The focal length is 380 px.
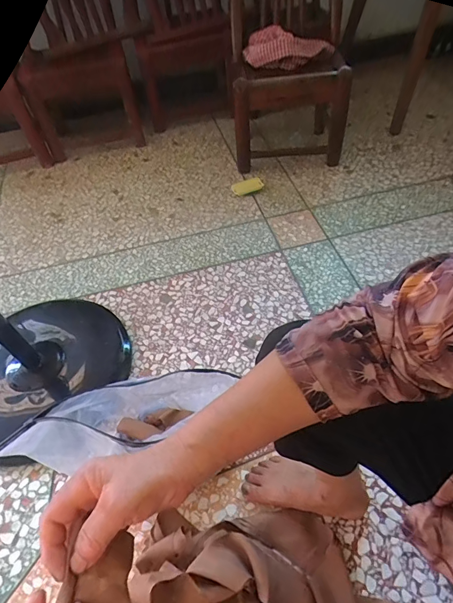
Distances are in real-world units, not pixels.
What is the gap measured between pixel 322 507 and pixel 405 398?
0.416m

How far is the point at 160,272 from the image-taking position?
1093mm

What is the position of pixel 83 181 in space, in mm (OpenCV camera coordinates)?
(-519, -437, 1395)

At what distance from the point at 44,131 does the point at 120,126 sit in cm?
27.5

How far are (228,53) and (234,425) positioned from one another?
4.558ft

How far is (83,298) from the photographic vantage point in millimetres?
1063

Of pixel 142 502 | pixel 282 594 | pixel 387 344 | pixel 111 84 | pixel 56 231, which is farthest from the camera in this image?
pixel 111 84

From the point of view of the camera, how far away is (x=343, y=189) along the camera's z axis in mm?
1194

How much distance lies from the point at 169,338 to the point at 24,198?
833 millimetres

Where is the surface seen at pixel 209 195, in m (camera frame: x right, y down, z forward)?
(-0.058, -0.355, 1.280)

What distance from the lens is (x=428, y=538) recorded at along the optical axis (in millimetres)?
387

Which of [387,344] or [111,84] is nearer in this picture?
[387,344]

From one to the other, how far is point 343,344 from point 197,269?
0.781 m

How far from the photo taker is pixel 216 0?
1.300 metres

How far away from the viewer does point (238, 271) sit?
3.501ft

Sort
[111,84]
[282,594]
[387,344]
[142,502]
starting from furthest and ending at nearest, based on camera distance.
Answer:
[111,84], [282,594], [387,344], [142,502]

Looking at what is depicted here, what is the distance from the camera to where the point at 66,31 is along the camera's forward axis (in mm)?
1356

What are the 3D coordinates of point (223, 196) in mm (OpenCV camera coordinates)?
(-11, -342, 1253)

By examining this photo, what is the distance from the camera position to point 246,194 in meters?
1.235

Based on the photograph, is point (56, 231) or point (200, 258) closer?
point (200, 258)

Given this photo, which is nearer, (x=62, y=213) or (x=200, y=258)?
(x=200, y=258)

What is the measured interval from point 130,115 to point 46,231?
0.540 m

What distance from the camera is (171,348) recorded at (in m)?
0.943
